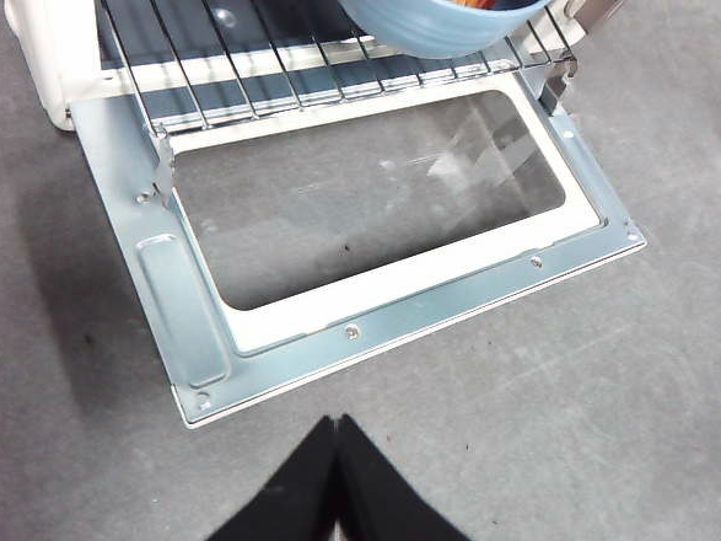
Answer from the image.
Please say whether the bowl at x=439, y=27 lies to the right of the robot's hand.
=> Yes.
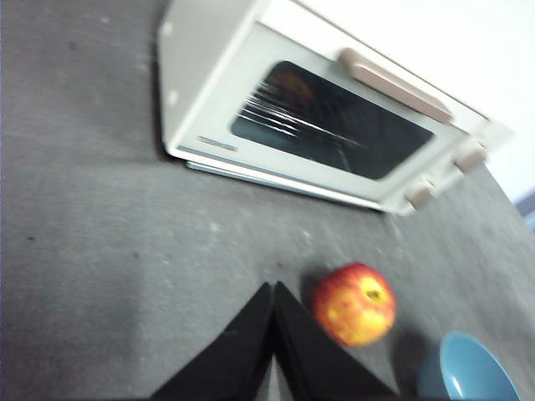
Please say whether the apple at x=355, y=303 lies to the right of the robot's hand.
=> Yes.
